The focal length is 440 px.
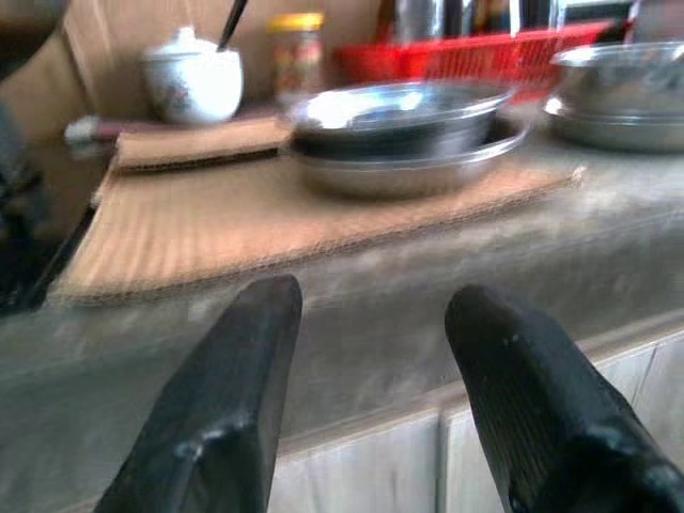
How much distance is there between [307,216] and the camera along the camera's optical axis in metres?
0.240

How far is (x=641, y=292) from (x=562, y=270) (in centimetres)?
6.6

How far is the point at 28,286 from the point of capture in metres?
0.192

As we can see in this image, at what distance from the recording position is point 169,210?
0.878 ft

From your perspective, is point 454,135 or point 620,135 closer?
point 454,135

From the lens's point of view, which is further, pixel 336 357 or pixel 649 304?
pixel 649 304

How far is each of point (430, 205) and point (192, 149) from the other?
226 millimetres

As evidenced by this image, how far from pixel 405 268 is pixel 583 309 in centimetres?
10.4

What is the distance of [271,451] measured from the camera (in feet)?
0.227

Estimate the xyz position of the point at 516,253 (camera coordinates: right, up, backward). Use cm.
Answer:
(8.0, 0.2, -20.5)

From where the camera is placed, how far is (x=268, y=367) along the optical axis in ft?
0.216

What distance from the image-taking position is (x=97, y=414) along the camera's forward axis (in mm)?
162

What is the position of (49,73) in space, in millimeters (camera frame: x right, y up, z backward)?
(-374, 234, -548)

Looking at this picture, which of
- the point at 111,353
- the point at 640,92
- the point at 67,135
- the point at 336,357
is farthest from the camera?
the point at 67,135

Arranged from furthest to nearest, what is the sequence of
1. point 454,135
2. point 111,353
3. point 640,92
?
point 640,92 → point 454,135 → point 111,353

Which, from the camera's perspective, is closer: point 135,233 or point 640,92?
point 135,233

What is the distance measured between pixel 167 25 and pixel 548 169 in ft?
1.713

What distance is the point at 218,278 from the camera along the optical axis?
0.602ft

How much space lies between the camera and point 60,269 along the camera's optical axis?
0.706ft

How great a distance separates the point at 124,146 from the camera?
38.3 centimetres

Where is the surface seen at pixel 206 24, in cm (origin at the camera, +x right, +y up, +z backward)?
(-18.8, 31.7, -58.6)

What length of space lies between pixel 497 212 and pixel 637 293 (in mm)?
89

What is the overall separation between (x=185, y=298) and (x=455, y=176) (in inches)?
6.05
